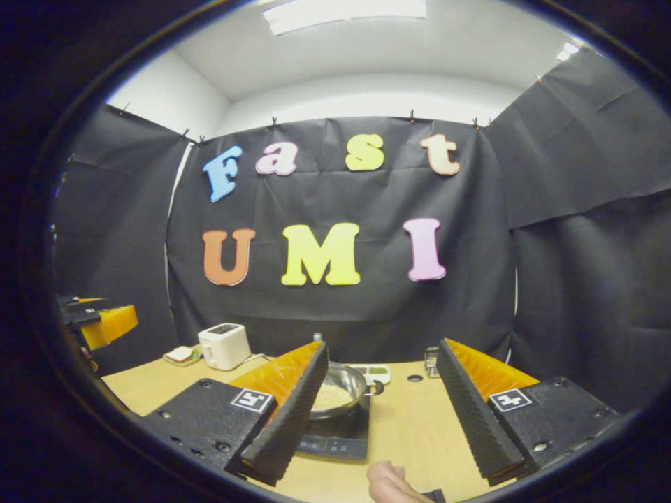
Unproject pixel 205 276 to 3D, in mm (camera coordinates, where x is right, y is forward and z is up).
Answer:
(-720, 1075, -143)

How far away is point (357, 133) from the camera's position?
44.90 inches

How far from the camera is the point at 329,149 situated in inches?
45.01

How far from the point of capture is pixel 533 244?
2.123ft

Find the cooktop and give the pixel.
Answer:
[340,440]

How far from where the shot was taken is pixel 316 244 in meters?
1.053

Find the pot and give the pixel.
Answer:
[342,391]

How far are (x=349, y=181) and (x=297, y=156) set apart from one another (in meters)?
0.354

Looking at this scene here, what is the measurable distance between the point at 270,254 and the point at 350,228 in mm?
405

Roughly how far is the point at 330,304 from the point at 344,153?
0.887 m

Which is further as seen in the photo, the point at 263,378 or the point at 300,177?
the point at 300,177

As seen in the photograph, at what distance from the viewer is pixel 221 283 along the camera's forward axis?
104.5cm

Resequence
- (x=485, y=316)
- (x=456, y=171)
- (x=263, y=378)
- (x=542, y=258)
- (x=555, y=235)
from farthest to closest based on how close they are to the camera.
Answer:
(x=456, y=171), (x=485, y=316), (x=542, y=258), (x=555, y=235), (x=263, y=378)

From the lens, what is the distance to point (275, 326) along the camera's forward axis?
3.282ft

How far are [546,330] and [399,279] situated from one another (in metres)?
0.696

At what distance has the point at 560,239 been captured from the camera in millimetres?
487

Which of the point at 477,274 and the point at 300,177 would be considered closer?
the point at 477,274

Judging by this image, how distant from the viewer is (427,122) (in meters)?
1.075

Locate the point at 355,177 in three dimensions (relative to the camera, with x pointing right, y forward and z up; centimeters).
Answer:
(8.9, 108.8, 42.5)
